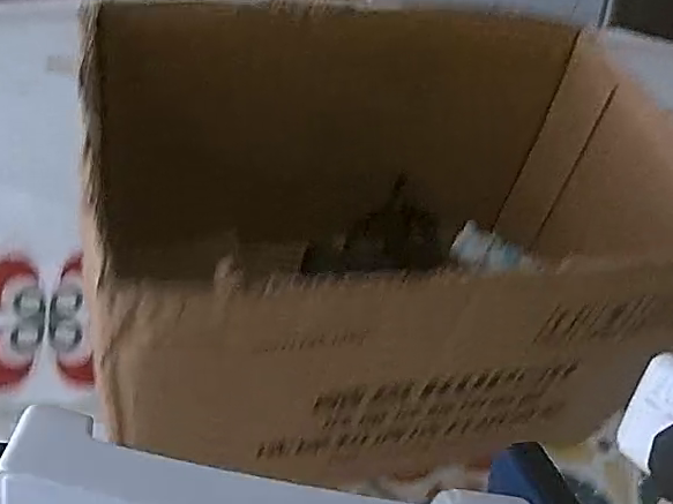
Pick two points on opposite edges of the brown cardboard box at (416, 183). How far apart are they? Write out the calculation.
Actual span ~ 20.0 cm
Endpoints: (416, 9), (416, 469)
Span in pixels = 469 - 9 = 460 px
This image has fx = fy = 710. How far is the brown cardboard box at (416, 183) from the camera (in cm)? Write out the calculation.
Distance = focal length * actual span / span in pixels = 710 * 20.0 / 460 = 30.9 cm
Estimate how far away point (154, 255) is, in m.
0.370
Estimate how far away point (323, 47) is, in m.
0.295
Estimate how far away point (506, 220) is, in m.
0.396
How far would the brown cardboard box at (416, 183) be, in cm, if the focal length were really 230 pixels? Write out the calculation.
Distance = focal length * actual span / span in pixels = 230 * 20.0 / 460 = 10.0 cm
